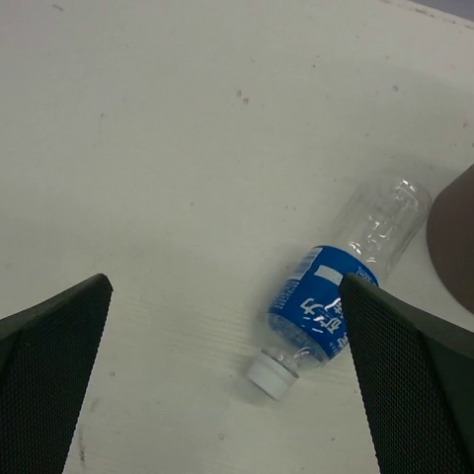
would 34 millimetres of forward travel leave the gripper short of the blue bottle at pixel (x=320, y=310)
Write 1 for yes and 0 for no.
1
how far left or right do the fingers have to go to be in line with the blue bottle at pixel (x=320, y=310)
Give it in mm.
right 63
